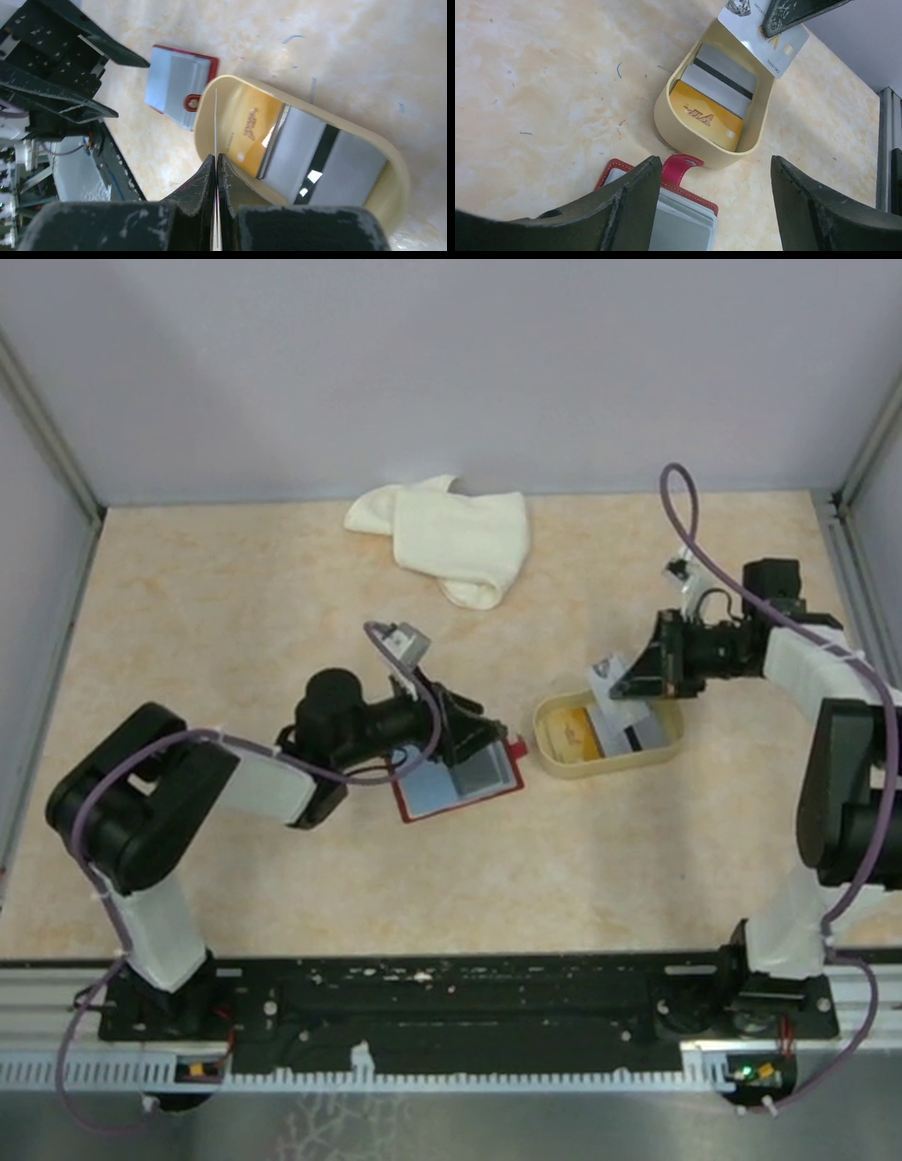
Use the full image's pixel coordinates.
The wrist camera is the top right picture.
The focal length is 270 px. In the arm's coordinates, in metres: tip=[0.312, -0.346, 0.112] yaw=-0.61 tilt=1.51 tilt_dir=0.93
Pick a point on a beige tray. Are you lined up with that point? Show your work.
Beige tray: pixel (661, 111)
Spot straight below the gripper: (666, 208)
Error right in the image ≈ -0.019 m
Error up in the image ≈ 0.079 m
Image right, in the arm's axes = (cos(yaw), sin(yaw)) = (cos(-0.61), sin(-0.61)) = (0.820, -0.573)
Image up, in the arm's axes = (-sin(yaw), cos(yaw)) = (0.573, 0.820)
Move = error right * image right + error up * image up = -0.019 * (0.820, -0.573) + 0.079 * (0.573, 0.820) = (0.030, 0.076) m
Target = tip + move = (0.312, -0.346) + (0.030, 0.076) = (0.342, -0.270) m
Length of the move = sqrt(0.030^2 + 0.076^2) = 0.082 m
Lined up (within 0.02 m)? 0.082 >= 0.02, so no
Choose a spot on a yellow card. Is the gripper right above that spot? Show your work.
Yellow card: pixel (708, 116)
Spot straight below the gripper: (666, 208)
Error right in the image ≈ 0.034 m
Error up in the image ≈ 0.104 m
Image right, in the arm's axes = (cos(yaw), sin(yaw)) = (cos(-0.61), sin(-0.61)) = (0.820, -0.573)
Image up, in the arm's axes = (-sin(yaw), cos(yaw)) = (0.573, 0.820)
Move = error right * image right + error up * image up = 0.034 * (0.820, -0.573) + 0.104 * (0.573, 0.820) = (0.087, 0.066) m
Target = tip + move = (0.312, -0.346) + (0.087, 0.066) = (0.399, -0.280) m
Length of the move = sqrt(0.087^2 + 0.066^2) = 0.109 m
Lined up (within 0.02 m)? 0.109 >= 0.02, so no
